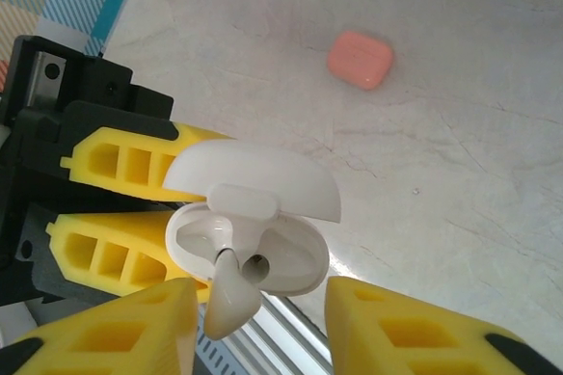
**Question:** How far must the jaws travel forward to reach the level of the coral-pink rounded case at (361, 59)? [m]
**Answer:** 0.283 meters.

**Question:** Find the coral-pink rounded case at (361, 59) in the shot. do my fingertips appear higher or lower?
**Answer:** Lower.

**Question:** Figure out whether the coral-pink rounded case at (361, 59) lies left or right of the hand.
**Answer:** Right.

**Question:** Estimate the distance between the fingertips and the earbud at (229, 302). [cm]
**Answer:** 0.8 centimeters.

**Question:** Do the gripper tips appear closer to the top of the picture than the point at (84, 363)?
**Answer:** Yes.

